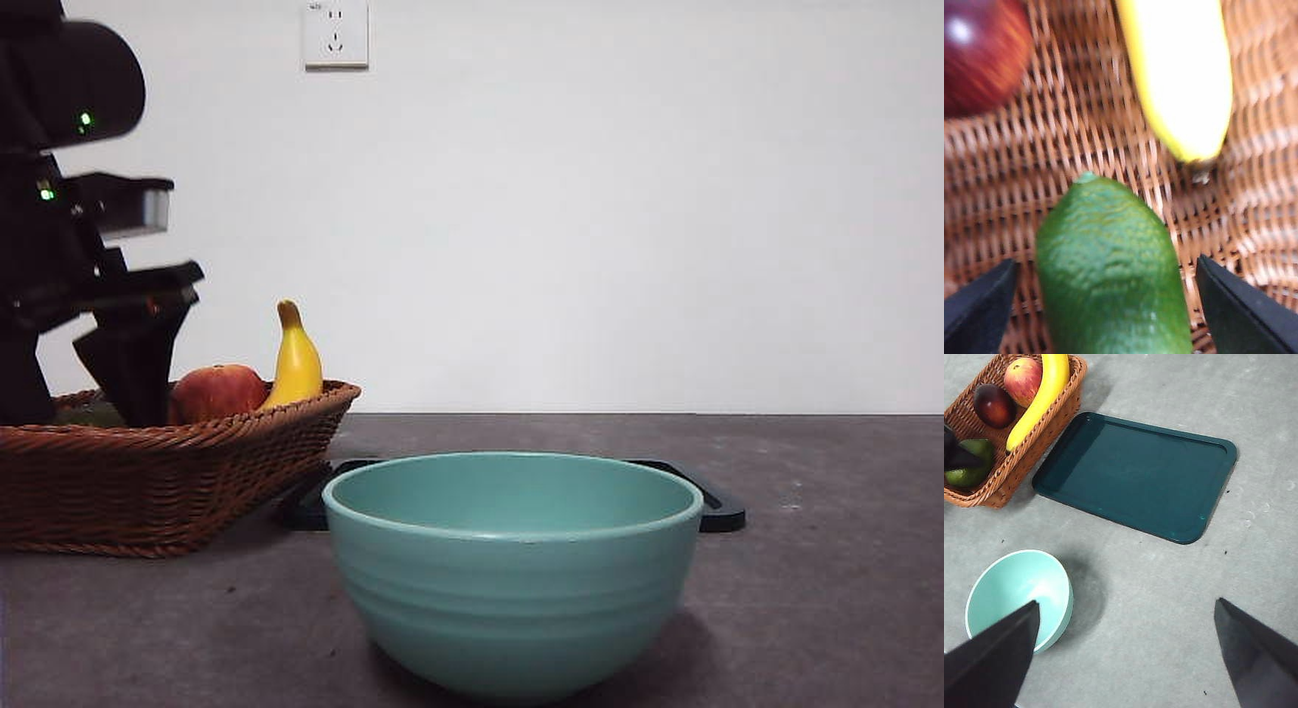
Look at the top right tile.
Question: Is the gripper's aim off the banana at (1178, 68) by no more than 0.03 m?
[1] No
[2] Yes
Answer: 1

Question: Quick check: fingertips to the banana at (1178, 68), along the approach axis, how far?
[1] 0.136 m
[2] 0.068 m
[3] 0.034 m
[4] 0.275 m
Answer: 3

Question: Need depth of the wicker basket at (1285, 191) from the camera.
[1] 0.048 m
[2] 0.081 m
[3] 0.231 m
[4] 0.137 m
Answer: 4

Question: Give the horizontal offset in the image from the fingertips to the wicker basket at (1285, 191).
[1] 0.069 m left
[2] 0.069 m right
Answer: 2

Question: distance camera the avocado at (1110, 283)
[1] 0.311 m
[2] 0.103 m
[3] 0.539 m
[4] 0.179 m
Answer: 2

